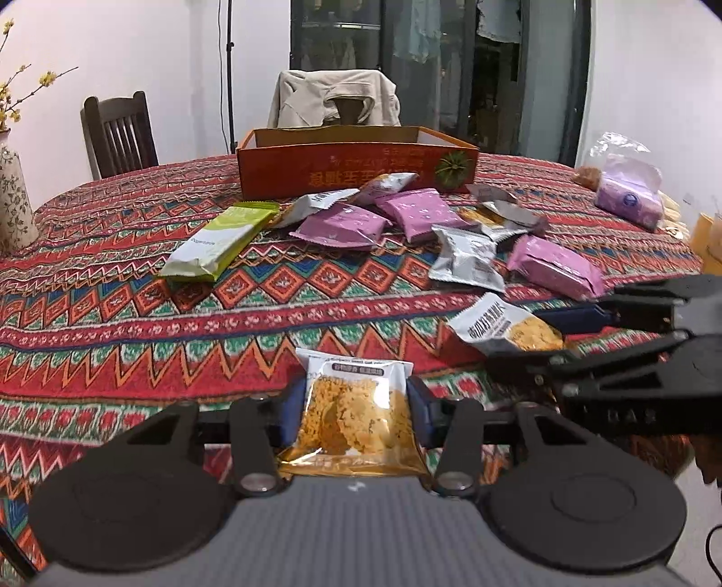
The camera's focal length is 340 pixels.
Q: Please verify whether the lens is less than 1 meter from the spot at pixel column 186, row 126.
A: no
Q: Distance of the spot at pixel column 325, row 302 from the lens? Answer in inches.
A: around 9.1 inches
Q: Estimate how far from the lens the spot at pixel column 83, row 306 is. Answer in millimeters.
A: around 214 millimeters
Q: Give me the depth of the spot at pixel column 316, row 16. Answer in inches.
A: around 64.9 inches
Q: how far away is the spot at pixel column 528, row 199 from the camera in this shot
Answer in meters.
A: around 0.465 meters
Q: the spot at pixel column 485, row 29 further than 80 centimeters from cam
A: yes
